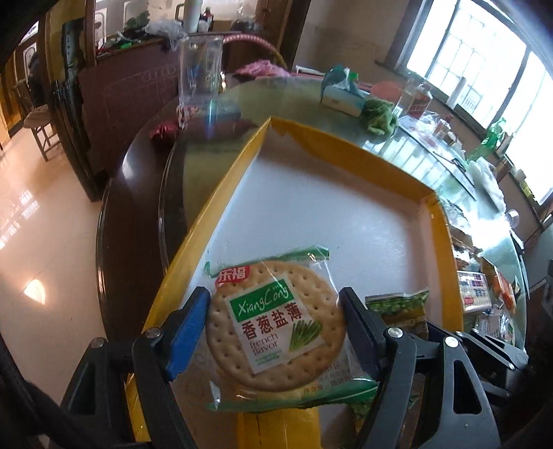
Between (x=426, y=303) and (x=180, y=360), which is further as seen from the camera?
(x=426, y=303)

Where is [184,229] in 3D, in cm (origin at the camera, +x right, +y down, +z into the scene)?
(-9.6, -0.5, 21.5)

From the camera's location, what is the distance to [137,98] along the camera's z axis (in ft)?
2.391

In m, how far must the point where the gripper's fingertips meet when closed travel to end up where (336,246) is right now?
0.102

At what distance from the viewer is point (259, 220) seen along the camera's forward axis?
208 millimetres

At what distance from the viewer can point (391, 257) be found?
214 mm

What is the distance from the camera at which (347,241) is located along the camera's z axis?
8.36 inches

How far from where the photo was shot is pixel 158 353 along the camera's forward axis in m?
0.061

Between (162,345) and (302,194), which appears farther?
(302,194)

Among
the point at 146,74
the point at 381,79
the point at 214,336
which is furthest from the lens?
the point at 381,79

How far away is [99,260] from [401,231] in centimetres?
36.6

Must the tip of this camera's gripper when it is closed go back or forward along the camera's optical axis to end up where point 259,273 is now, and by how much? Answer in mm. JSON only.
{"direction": "back", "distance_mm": 23}

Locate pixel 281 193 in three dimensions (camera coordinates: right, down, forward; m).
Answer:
(0.008, -0.044, 0.229)

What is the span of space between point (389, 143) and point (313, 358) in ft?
1.528

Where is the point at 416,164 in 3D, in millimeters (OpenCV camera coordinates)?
(315, -153, 379)

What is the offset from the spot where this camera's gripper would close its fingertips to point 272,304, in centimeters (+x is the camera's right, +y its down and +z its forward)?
(0.0, -0.1, -3.4)

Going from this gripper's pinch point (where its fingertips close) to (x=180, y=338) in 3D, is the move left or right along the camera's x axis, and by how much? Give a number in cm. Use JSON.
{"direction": "left", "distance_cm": 3.7}

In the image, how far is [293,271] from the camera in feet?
0.357

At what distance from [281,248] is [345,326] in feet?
0.365

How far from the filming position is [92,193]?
906 millimetres

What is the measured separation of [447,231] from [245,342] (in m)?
0.270

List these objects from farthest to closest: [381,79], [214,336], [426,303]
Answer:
[381,79], [426,303], [214,336]

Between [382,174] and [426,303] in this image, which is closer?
[426,303]

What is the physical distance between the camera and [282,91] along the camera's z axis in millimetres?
417

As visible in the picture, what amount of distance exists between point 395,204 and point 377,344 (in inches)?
9.63

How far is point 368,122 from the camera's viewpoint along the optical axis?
1.306 ft

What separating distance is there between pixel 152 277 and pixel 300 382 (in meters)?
0.176
